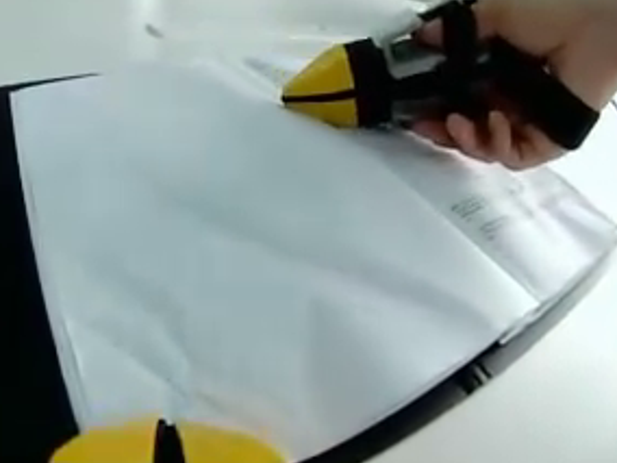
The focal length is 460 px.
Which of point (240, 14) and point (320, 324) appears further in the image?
point (240, 14)

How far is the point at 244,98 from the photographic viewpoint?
297mm

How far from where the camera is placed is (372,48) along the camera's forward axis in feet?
0.861

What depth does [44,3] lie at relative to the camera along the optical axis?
0.515 meters

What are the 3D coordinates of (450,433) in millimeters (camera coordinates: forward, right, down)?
(143, 54, 68)

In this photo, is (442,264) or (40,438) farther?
(442,264)

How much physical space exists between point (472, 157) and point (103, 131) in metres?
0.223

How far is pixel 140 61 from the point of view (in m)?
0.351

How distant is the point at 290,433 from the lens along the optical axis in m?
0.127

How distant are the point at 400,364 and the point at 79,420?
0.106 meters

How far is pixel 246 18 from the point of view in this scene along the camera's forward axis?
558 millimetres

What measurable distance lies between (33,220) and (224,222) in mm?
83

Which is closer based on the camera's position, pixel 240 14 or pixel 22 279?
pixel 22 279

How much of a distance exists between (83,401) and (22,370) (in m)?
0.023

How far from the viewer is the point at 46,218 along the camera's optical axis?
0.563 feet

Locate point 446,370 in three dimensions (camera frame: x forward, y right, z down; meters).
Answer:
(0.157, 0.053, 0.049)

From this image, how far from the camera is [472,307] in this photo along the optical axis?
18.4 cm

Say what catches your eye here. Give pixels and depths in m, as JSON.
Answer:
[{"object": "blank page", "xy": [246, 238], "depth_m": 0.189}]
